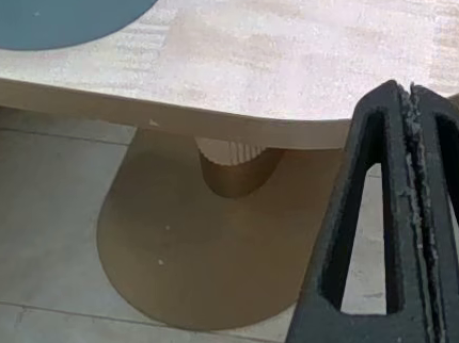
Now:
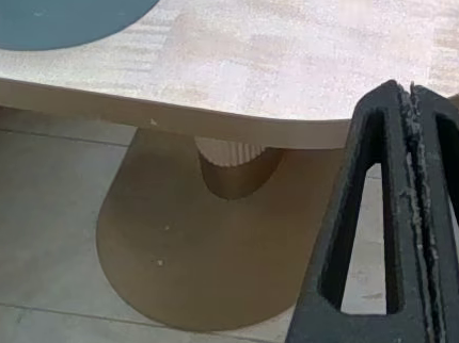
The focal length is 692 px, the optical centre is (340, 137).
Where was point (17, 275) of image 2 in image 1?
[17, 274]
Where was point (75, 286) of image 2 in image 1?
[75, 285]
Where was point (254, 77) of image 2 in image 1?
[253, 77]
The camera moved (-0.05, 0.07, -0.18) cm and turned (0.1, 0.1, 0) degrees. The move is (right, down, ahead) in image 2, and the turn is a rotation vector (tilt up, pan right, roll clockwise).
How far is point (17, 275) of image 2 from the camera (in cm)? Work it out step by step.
Same point in image 1: (17, 274)
Lens distortion: small
Without the rotation = (17, 274) rotated by (-0.1, -0.1, 0) degrees = (15, 275)
Shift in x = 15 - 17 = -2 px, too small to triangulate
Depth ≈ 104.3 cm
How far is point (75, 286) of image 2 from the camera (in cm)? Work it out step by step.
Same point in image 1: (75, 285)
Lens distortion: small
Without the rotation = (75, 285) rotated by (-0.1, -0.1, 0) degrees = (74, 286)
Shift in x = 74 - 75 = -1 px, too small to triangulate
Depth ≈ 103.2 cm
